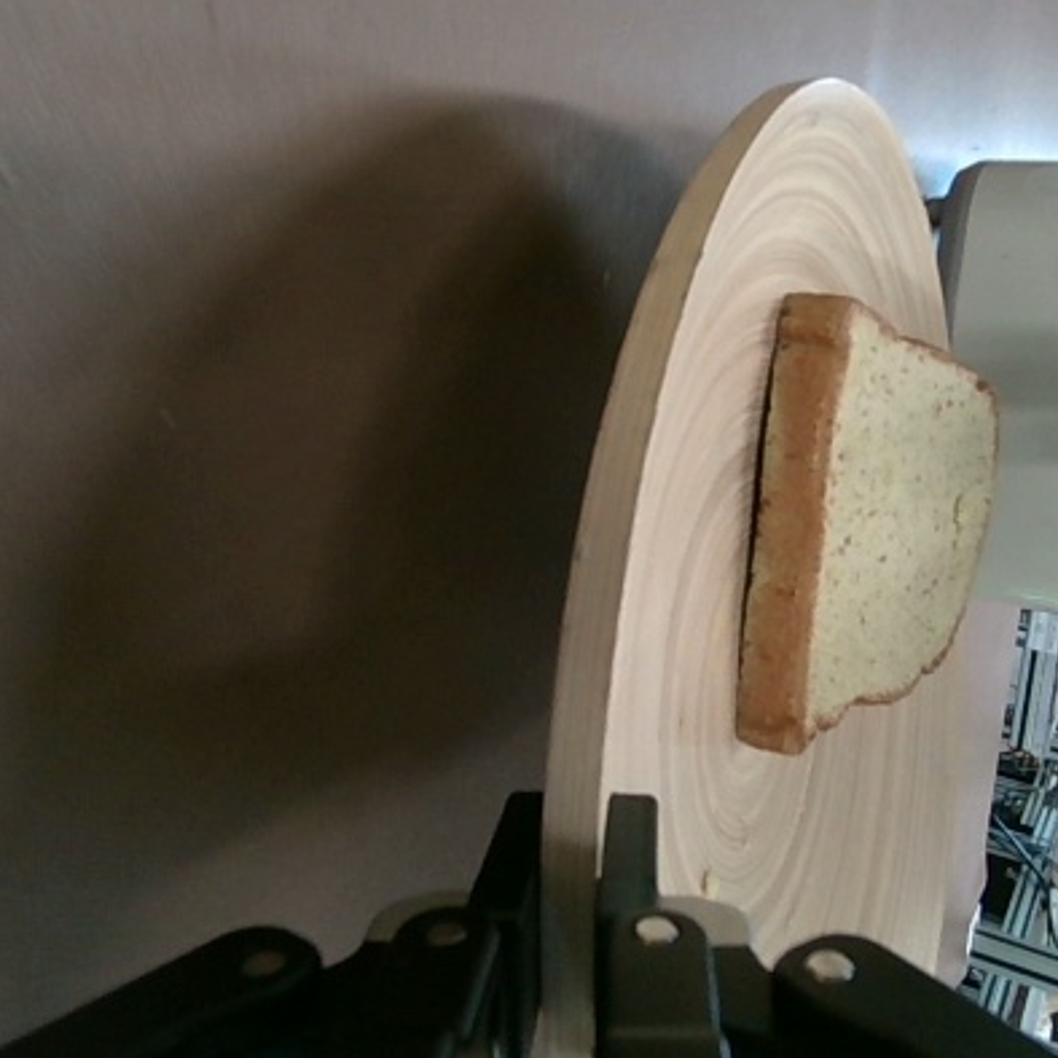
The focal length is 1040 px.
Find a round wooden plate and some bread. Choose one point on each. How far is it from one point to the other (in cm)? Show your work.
Round wooden plate: at (828, 839), depth: about 29.2 cm
Bread: at (882, 425), depth: about 24.5 cm
Difference across the image: about 11.3 cm
Depth difference = 29.2 - 24.5 = 4.7 cm
Total distance = sqrt(difference across the image^2 + depth difference^2) = sqrt(11.3^2 + 4.7^2) = 12.2 cm
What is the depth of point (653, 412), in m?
0.154
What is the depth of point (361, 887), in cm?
22.4
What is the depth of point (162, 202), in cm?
15.7
